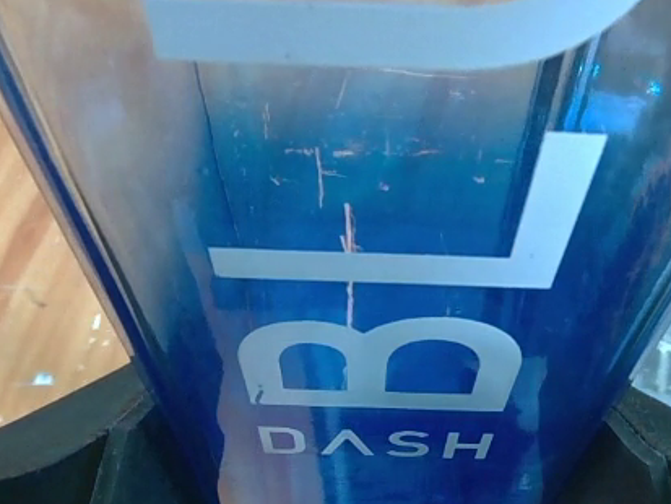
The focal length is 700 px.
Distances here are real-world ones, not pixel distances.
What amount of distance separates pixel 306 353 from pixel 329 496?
0.036 m

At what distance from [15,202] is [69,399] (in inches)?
14.07

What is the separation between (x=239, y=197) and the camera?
0.227ft

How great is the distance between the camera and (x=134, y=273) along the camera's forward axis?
78mm

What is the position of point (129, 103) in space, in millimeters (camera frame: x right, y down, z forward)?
(-18, -13, 63)

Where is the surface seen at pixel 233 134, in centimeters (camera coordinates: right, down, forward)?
(-0.9, -1.1, 6.4)

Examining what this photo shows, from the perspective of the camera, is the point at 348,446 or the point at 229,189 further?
the point at 348,446

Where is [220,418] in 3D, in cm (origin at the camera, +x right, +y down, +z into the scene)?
(-1.5, 2.2, 9.6)

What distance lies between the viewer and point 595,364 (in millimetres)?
84

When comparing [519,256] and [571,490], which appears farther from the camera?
[571,490]

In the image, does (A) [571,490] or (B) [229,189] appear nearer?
(B) [229,189]

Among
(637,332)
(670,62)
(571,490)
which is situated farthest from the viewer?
(571,490)

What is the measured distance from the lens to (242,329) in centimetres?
8.2

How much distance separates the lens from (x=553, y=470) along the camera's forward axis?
0.330ft

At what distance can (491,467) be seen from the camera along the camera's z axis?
10.1 centimetres

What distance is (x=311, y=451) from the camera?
0.100 meters

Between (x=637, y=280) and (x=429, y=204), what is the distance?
1.03 inches

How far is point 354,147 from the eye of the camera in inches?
2.52

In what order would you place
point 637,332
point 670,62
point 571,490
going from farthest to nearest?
point 571,490 > point 637,332 > point 670,62

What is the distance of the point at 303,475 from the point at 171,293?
1.61 inches

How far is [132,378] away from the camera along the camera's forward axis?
0.348 ft

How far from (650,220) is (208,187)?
44 mm

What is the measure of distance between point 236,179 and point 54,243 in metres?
0.384
